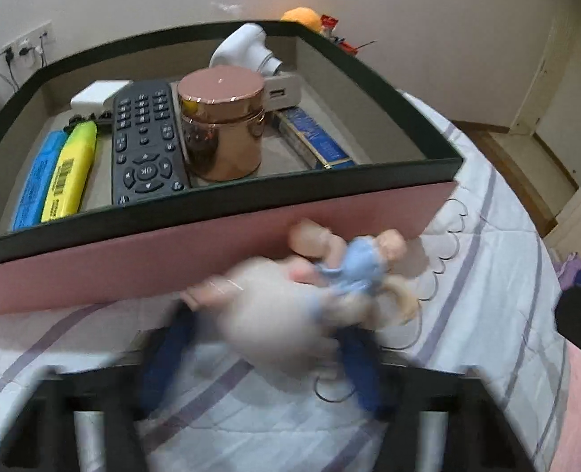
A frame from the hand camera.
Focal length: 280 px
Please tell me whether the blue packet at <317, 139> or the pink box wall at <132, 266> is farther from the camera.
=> blue packet
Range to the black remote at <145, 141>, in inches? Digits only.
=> 5.3
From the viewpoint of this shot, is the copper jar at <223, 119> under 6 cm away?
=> No.
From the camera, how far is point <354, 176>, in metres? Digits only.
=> 0.091
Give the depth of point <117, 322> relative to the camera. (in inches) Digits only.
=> 4.0
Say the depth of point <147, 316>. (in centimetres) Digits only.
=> 10.7
